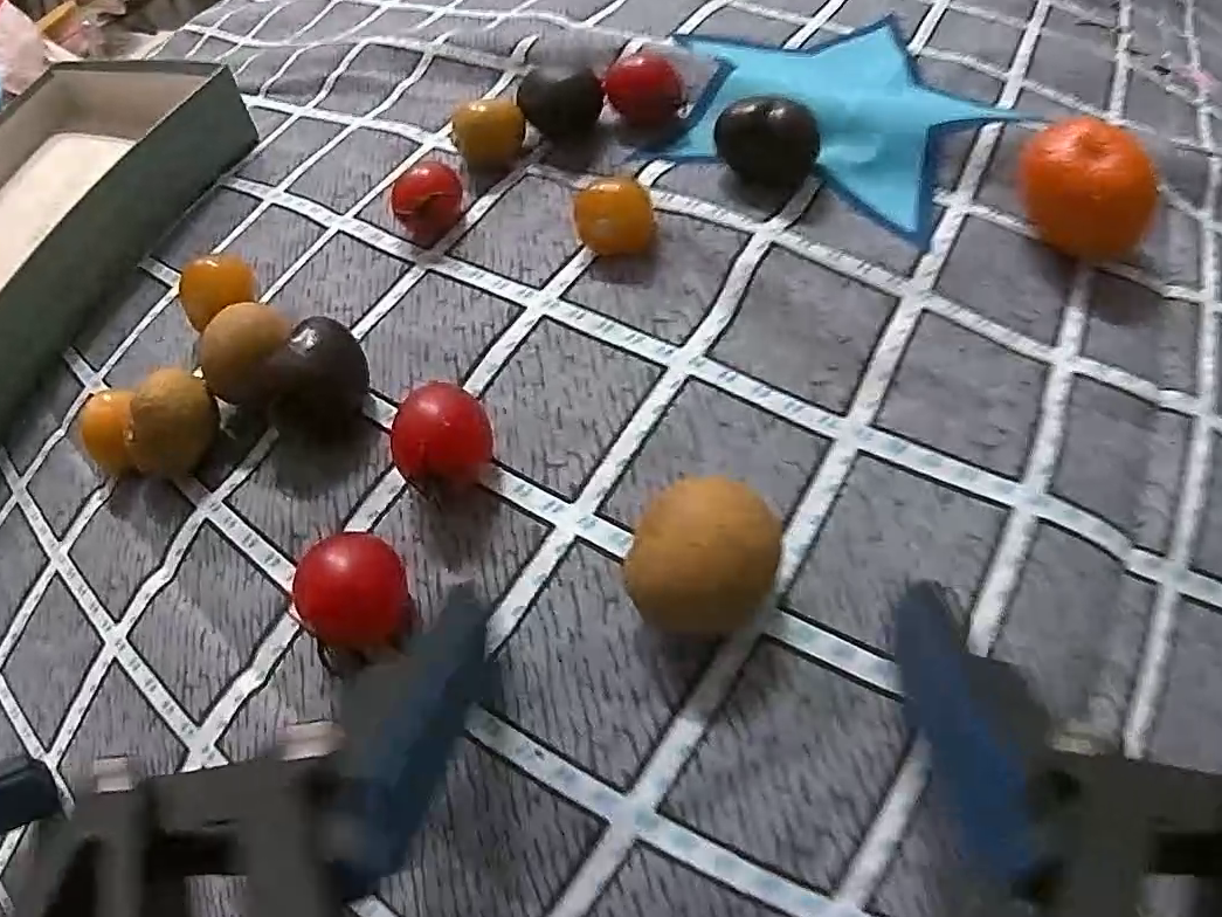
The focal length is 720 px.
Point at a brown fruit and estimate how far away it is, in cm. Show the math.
Pixel: (702, 557)
Edges: (679, 636), (729, 480)
Size in pixels = √((729 − 679)² + (636 − 480)²) = 164 px
True size ≈ 2.7 cm
Depth = focal length × true size ÷ size in pixels = 720 × 2.7 ÷ 164 = 11.9 cm
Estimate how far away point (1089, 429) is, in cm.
14.2
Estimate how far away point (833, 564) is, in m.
0.131
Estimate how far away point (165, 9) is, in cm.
191.1
